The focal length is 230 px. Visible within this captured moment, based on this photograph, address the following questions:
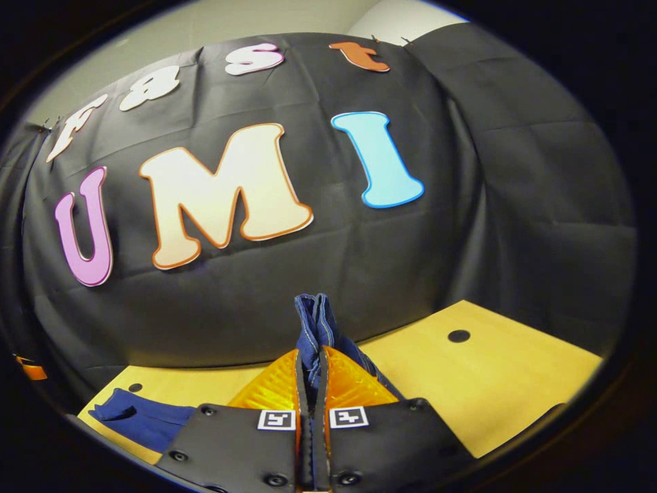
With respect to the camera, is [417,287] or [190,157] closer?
[190,157]

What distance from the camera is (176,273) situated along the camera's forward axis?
0.383 metres

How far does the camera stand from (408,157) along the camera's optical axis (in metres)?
0.480

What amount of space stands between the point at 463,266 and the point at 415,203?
0.270 meters

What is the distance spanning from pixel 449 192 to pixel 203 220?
600 mm

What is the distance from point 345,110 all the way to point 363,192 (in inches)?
10.12

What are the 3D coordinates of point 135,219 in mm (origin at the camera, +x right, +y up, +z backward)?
(-434, 75, -349)

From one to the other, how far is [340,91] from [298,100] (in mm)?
131

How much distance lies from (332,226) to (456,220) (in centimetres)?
35.4

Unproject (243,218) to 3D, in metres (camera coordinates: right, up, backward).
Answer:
(-0.166, 0.063, -0.406)

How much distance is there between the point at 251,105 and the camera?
0.398 meters

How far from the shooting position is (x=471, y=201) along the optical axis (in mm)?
534

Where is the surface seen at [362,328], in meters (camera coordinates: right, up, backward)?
(0.085, -0.223, -0.491)

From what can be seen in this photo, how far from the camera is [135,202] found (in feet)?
1.128

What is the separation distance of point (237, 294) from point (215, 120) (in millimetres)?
454

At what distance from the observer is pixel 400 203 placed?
0.476 metres

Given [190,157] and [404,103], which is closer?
[190,157]

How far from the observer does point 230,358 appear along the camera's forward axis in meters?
0.433

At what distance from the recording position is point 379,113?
1.542ft

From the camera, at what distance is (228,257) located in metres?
0.407
